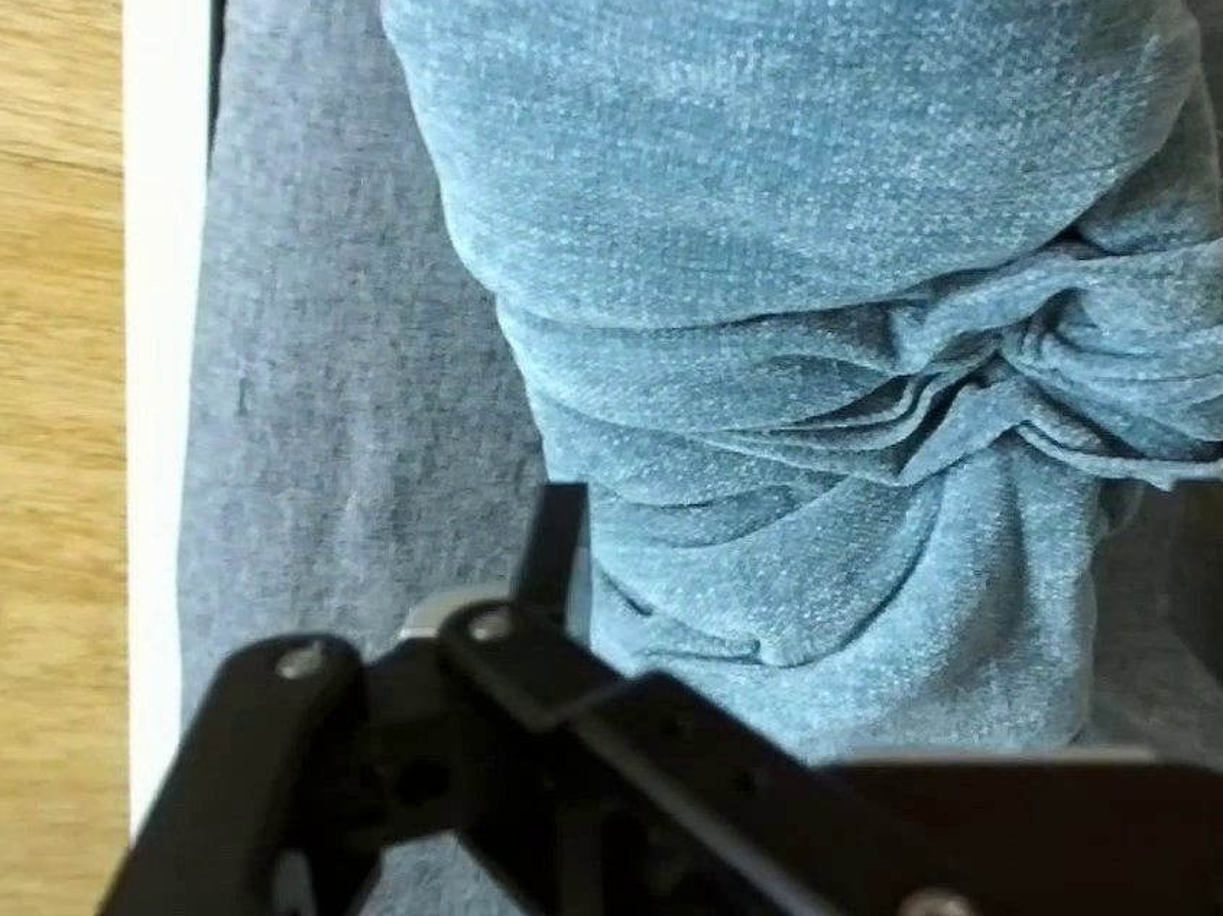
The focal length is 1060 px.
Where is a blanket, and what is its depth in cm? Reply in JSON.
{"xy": [816, 136], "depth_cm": 31.5}
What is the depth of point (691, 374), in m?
0.398
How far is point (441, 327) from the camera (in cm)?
51.4
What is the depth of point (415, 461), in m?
0.541
